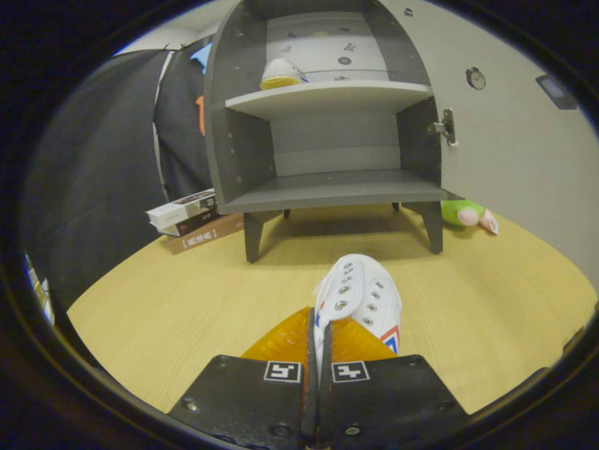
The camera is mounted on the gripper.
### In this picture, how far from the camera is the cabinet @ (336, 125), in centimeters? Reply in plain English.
About 44.3 centimeters.

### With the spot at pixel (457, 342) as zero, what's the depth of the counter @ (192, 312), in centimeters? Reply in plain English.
Around 12.1 centimeters deeper.

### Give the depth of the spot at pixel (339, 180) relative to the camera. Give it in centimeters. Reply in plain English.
Looks like 37.0 centimeters.

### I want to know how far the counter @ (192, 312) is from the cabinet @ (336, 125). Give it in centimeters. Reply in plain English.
53.7 centimeters or so.

